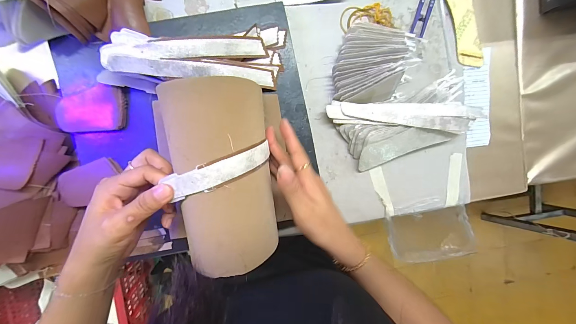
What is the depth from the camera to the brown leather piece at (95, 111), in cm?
32.5
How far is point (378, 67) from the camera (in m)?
0.32
